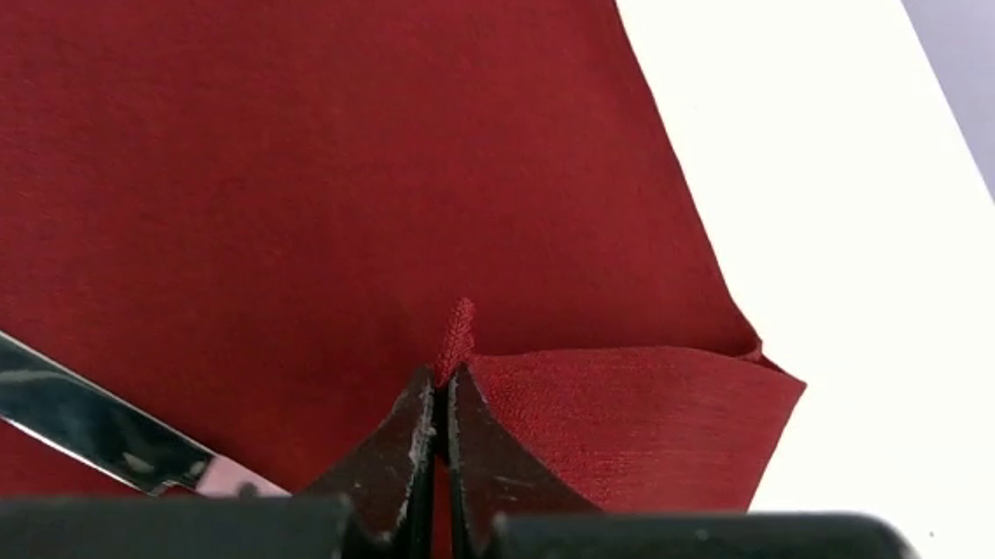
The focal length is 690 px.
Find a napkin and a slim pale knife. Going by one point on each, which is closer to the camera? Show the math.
Napkin: at (225, 99), depth ~ 22.6 cm
Slim pale knife: at (34, 388), depth ~ 17.5 cm
Comparison: 17.5 < 22.6
Answer: slim pale knife
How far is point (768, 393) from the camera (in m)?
0.288
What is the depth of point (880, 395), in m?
0.357
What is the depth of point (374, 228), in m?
0.238
